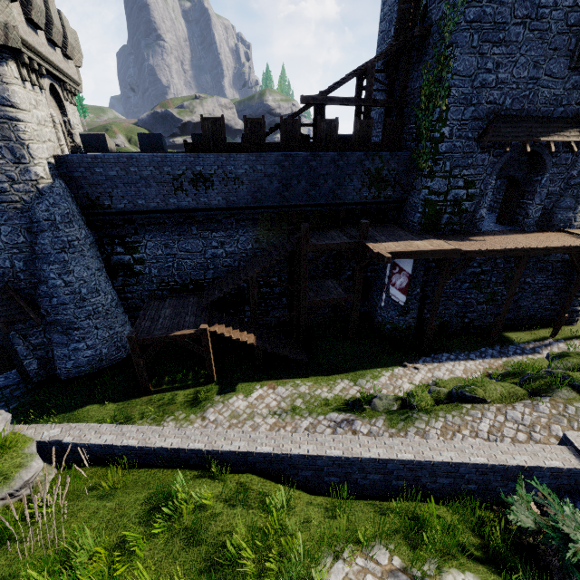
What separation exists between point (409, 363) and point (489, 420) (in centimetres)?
500

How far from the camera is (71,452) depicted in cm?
660

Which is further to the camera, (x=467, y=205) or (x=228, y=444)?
(x=467, y=205)

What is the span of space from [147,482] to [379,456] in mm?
4853

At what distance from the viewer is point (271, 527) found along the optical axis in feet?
16.6

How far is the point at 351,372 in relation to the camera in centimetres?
1466

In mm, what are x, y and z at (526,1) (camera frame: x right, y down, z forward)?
(9813, -11998, 12055)

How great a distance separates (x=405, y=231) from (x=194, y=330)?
12222mm

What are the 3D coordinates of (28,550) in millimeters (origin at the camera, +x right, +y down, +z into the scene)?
(-4230, 4215, 4691)

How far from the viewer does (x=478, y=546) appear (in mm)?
5047

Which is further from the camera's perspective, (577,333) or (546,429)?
(577,333)

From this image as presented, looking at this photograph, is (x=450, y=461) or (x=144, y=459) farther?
(x=144, y=459)

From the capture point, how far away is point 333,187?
16.1m

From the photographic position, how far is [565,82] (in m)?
13.6

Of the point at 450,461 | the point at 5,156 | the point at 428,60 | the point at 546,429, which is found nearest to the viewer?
the point at 450,461

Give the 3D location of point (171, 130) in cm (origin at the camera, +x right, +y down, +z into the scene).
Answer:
(-3059, -4113, 7500)

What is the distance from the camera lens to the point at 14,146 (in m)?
11.2

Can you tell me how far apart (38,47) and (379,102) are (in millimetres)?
15893

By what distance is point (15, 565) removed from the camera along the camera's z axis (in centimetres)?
452

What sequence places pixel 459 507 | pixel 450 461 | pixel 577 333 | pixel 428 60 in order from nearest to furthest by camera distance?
1. pixel 459 507
2. pixel 450 461
3. pixel 428 60
4. pixel 577 333

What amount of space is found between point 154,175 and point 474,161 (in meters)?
16.0

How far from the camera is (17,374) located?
15.3 metres

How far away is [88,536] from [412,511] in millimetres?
5901
